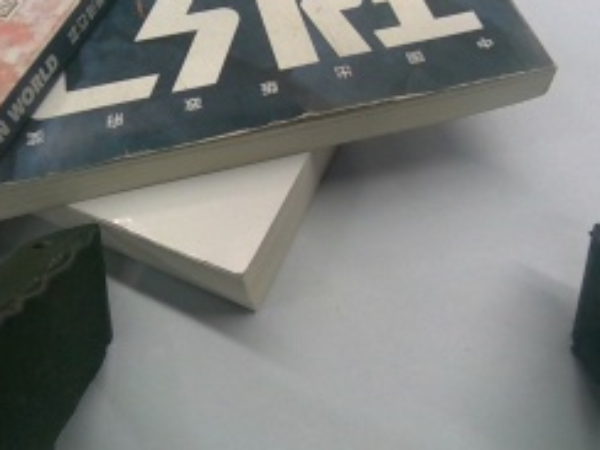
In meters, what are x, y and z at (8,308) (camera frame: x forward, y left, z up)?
(0.061, 0.033, -0.010)

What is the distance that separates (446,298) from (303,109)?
0.045 metres

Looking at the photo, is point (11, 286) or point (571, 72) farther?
point (571, 72)

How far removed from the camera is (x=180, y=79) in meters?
0.092

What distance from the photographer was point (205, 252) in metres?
0.086

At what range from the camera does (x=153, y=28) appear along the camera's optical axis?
98mm

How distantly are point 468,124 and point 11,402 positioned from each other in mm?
103

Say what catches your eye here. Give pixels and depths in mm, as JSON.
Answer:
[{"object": "white book", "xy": [205, 225], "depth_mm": 88}]

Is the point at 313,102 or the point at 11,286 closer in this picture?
the point at 11,286

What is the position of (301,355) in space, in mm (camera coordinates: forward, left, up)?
(97, 0, -23)

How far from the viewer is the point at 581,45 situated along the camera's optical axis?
0.433 feet

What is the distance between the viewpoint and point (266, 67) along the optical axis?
3.68 inches

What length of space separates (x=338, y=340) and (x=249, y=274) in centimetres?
2.3

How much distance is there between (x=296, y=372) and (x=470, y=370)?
3.1 cm

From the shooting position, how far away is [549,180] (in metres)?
0.114

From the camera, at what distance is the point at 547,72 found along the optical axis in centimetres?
9.3

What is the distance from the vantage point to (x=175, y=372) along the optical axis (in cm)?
9.5

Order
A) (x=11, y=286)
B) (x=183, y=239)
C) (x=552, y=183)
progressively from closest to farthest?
(x=11, y=286) → (x=183, y=239) → (x=552, y=183)
